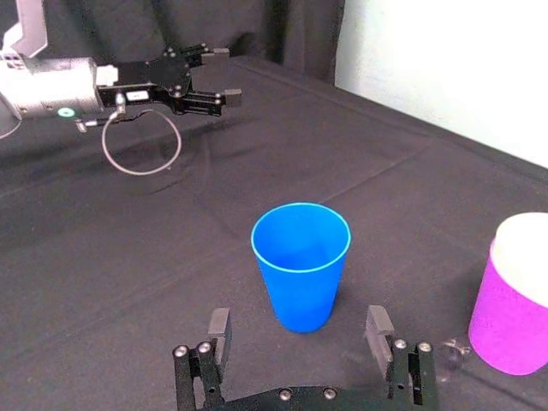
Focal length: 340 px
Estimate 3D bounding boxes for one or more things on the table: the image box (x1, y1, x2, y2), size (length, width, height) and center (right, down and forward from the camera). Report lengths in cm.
1. blue plastic cup: [251, 203, 351, 332]; [6.3, 6.2, 8.3]; [1.9, 5.0, 24.2] cm

